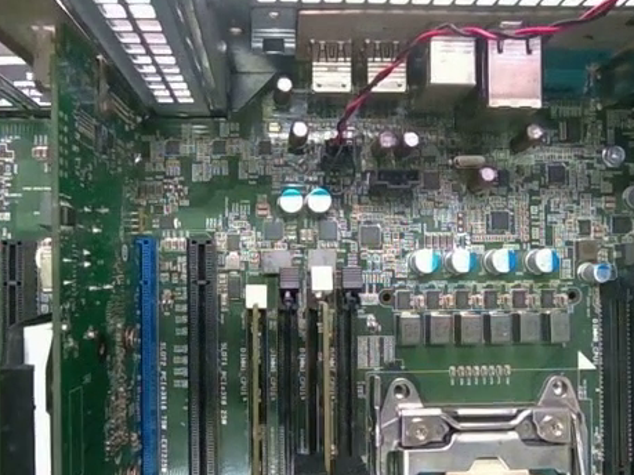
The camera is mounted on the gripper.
- What's the camera-distance offset of point [441, 66] beyond point [170, 54]?
- 30 millimetres
- Point [376, 224] is how far from the camera?
- 192 millimetres
- how far away is point [376, 224] from point [441, 66]
- 55 millimetres
- Depth to point [234, 94], please.
- 190 millimetres
- What distance is point [569, 472] from the camera at?
- 185 millimetres
- Estimate how far from the lens point [11, 165] is.
- 184 millimetres
- How distant is point [170, 54] from point [569, 472]?
- 183 millimetres
